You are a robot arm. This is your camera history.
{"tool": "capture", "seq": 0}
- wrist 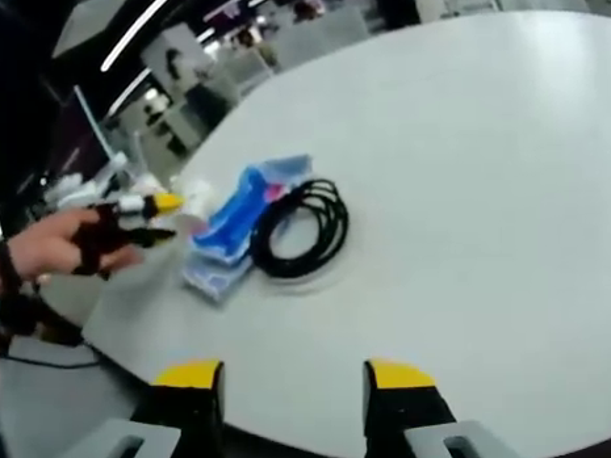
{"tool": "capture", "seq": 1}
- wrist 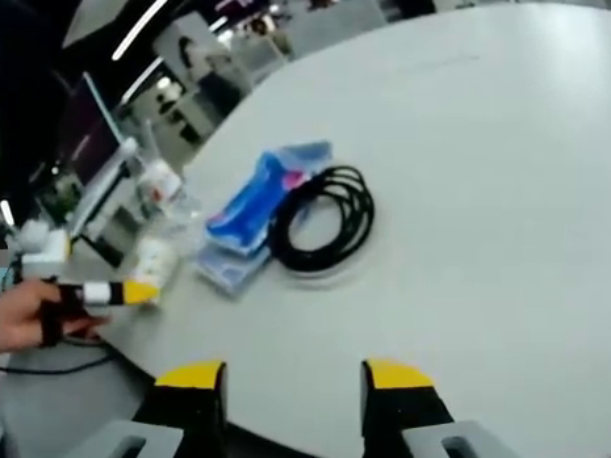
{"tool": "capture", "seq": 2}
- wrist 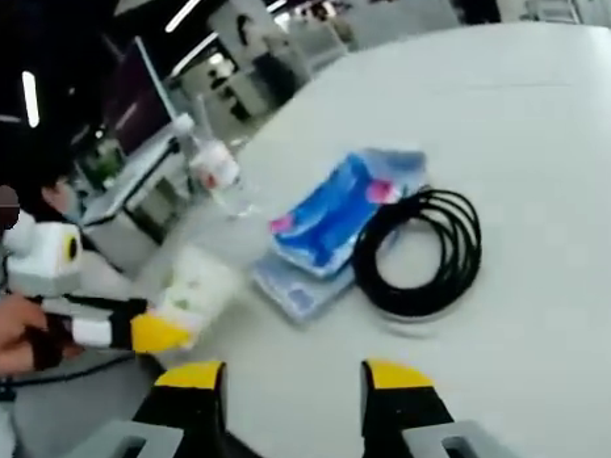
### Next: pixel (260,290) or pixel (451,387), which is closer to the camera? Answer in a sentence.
Looking at pixel (260,290) and pixel (451,387), the camera sits closer to pixel (451,387).

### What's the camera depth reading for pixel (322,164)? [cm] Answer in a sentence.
Along the camera's viewing axis, pixel (322,164) is 41.4 centimetres out.

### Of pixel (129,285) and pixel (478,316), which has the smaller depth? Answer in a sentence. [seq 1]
Between pixel (129,285) and pixel (478,316), the one that comes first in depth is pixel (478,316).

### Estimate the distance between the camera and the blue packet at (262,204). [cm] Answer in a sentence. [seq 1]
The camera sees the blue packet at (262,204) at a depth of 31.6 centimetres.

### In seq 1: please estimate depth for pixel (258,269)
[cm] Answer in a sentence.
The depth of pixel (258,269) is 28.1 centimetres.

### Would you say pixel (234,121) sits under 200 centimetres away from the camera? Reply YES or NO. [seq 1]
YES

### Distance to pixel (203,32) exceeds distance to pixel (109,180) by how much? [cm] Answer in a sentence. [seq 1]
Along the optical axis, pixel (203,32) is offset behind pixel (109,180) by 252.2 centimetres.

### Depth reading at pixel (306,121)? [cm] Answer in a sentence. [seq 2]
From where the picture was taken, pixel (306,121) is about 59.6 centimetres away.

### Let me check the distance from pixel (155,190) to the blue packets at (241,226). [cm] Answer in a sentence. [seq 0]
The straight-line distance between pixel (155,190) and the blue packets at (241,226) is 19.7 centimetres.

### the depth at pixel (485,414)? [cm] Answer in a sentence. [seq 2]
Seen from the camera, pixel (485,414) lies at a depth of 11.3 centimetres.

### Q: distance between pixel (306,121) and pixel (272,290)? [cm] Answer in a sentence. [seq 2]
A straight line from pixel (306,121) to pixel (272,290) would be 46.2 centimetres long.

